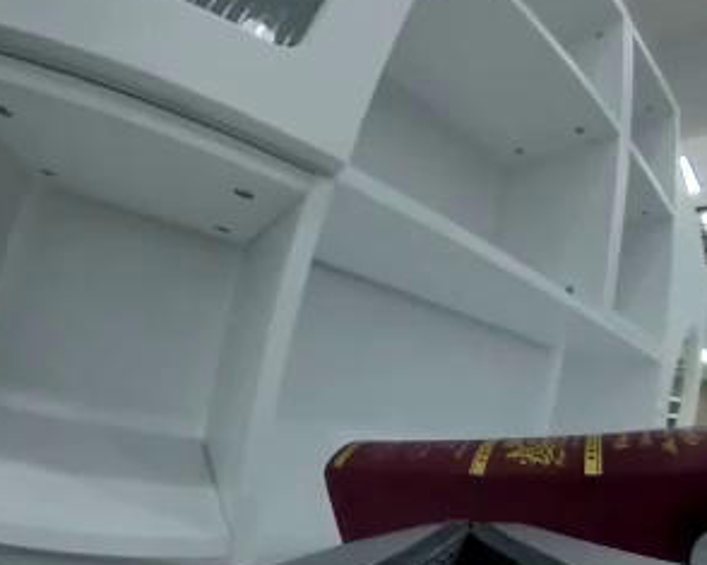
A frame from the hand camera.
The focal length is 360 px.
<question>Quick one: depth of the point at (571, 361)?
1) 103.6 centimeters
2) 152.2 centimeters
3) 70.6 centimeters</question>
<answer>3) 70.6 centimeters</answer>
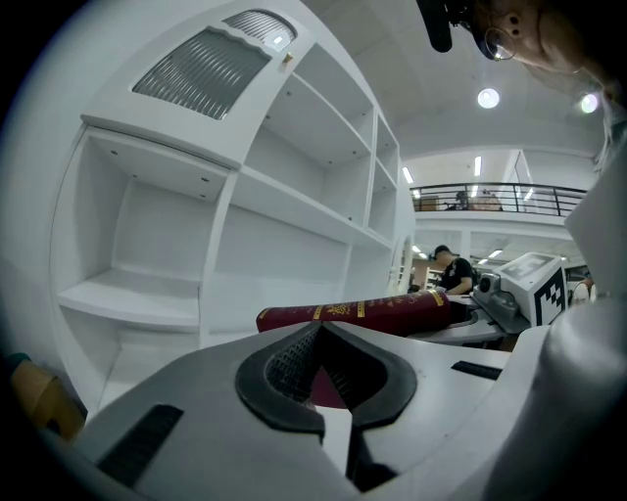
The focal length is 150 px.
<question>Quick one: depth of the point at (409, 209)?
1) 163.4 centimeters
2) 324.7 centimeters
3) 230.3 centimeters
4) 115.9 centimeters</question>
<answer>1) 163.4 centimeters</answer>
